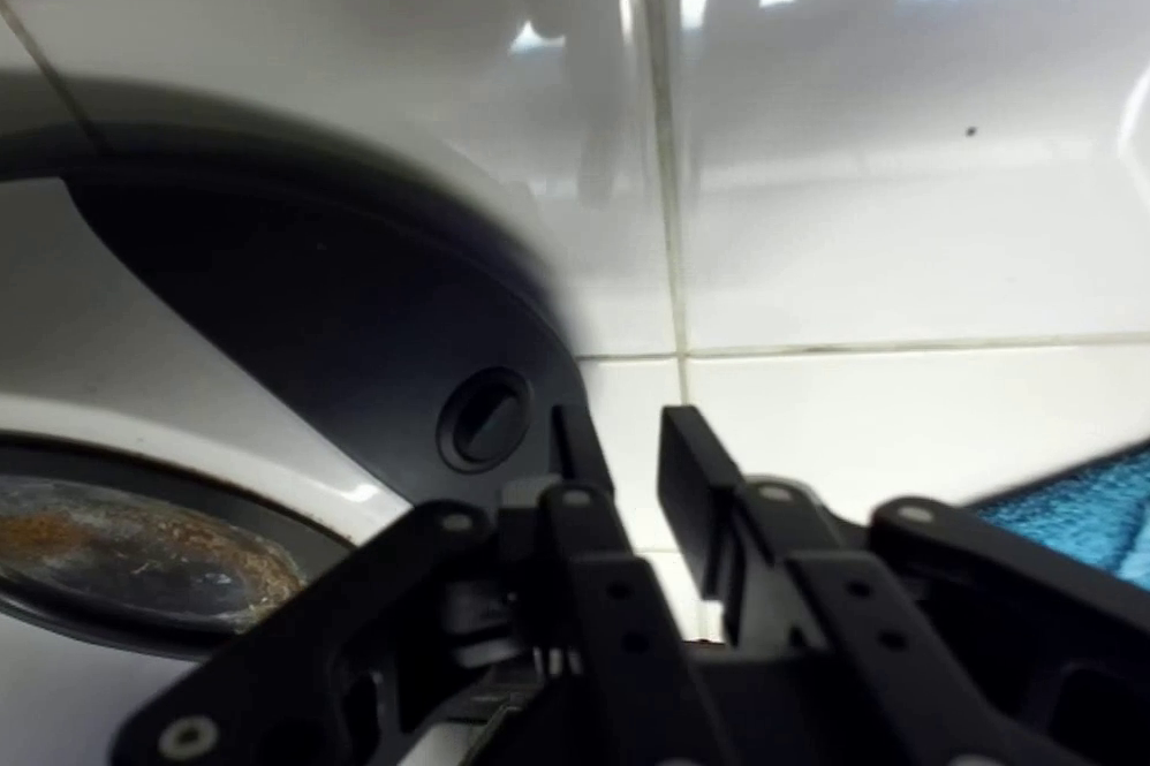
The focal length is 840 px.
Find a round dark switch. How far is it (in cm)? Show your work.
Position in the image: (488, 410)
Endpoints: (485, 371), (485, 469)
Size in the image = 469 - 371 = 98 px
Actual size ~ 1.9 cm
Depth = focal length * actual size / size in the image = 840 * 1.9 / 98 = 16.3 cm
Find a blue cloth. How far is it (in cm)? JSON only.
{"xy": [1118, 514], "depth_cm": 21.3}
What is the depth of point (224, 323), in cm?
14.5
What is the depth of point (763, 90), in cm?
14.1
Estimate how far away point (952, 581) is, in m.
0.113
